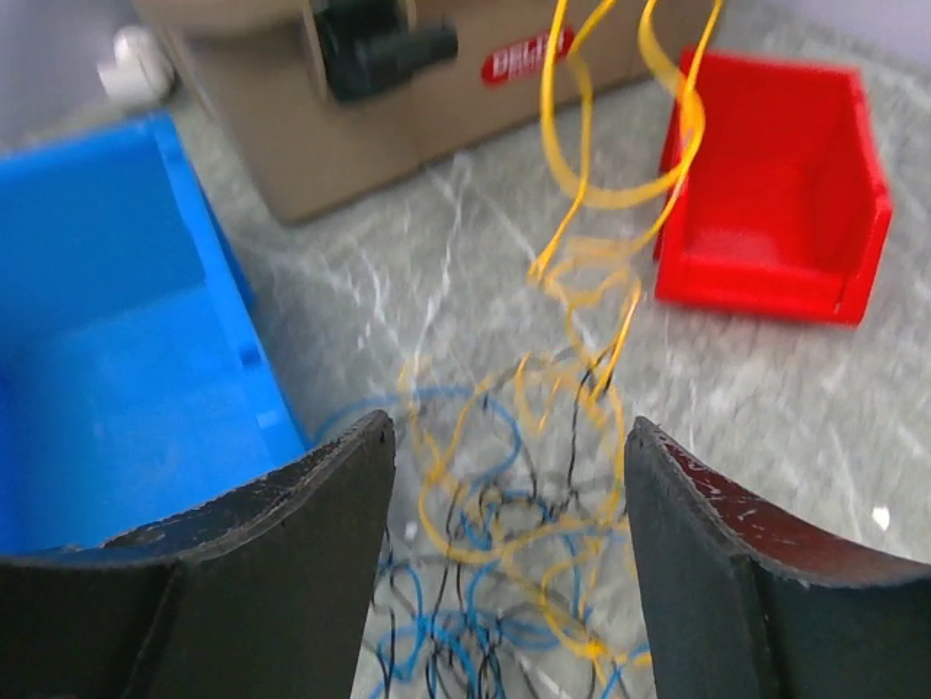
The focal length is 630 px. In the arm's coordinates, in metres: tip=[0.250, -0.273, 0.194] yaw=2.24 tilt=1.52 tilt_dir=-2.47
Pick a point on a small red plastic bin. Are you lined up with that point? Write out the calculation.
Small red plastic bin: pixel (770, 243)
Where the gripper would land if it went straight down: (513, 619)
Offset right in the picture: about 0.168 m
Offset up in the picture: about 0.245 m
Picture right, in the arm's axes = (cos(yaw), sin(yaw)) = (cos(2.24), sin(2.24)) = (-0.620, 0.784)
Picture up, in the arm's axes = (-sin(yaw), cos(yaw)) = (-0.784, -0.620)
Move = offset right * picture right + offset up * picture up = 0.168 * (-0.620, 0.784) + 0.245 * (-0.784, -0.620) = (-0.296, -0.020) m
New position = tip + move = (0.250, -0.273) + (-0.296, -0.020) = (-0.046, -0.293) m
Length of the move = sqrt((-0.296)^2 + (-0.020)^2) = 0.297 m
Lined up (within 0.02 m)? 0.297 >= 0.02, so no
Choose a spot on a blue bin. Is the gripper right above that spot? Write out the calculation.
Blue bin: pixel (106, 414)
Where the gripper would land if it went straight down: (513, 619)
Offset right in the picture: about -0.228 m
Offset up in the picture: about 0.099 m
Picture right, in the arm's axes = (cos(yaw), sin(yaw)) = (cos(2.24), sin(2.24)) = (-0.620, 0.784)
Picture up, in the arm's axes = (-sin(yaw), cos(yaw)) = (-0.784, -0.620)
Move = offset right * picture right + offset up * picture up = -0.228 * (-0.620, 0.784) + 0.099 * (-0.784, -0.620) = (0.064, -0.240) m
New position = tip + move = (0.250, -0.273) + (0.064, -0.240) = (0.314, -0.513) m
Length of the move = sqrt(0.064^2 + (-0.240)^2) = 0.248 m
Lined up (within 0.02 m)? 0.248 >= 0.02, so no
